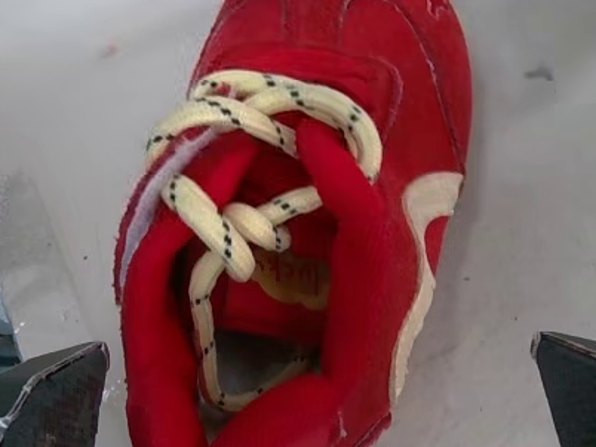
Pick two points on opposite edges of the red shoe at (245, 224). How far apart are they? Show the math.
True span ≈ 6.3 cm
Opposite edges: (136, 189), (434, 285)
Apparent span = √((434 − 136)² + (285 − 189)²) = 313 px
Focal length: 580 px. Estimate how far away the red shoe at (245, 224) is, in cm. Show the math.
Depth = focal length × true span / apparent span = 580 × 6.3 / 313 = 11.7 cm
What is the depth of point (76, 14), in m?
0.205
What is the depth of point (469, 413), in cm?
14.9
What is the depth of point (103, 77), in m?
0.195
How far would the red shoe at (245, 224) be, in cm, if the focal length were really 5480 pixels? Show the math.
Depth = focal length × true span / apparent span = 5480 × 6.3 / 313 = 110.3 cm
